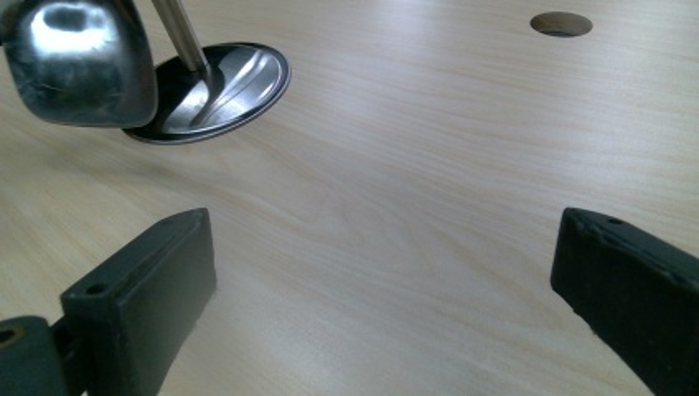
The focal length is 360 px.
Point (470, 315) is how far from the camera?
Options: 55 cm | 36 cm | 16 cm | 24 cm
16 cm
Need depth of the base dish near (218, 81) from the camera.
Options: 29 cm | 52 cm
29 cm
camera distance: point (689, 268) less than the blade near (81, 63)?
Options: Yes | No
Yes
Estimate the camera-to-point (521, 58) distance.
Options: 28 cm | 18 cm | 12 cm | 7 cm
28 cm
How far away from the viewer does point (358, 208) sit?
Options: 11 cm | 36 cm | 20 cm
20 cm
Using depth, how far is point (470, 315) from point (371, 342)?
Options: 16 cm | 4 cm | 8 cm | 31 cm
4 cm
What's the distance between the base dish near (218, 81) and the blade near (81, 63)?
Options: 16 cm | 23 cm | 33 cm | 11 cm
11 cm
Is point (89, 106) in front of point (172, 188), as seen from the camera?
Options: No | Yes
Yes
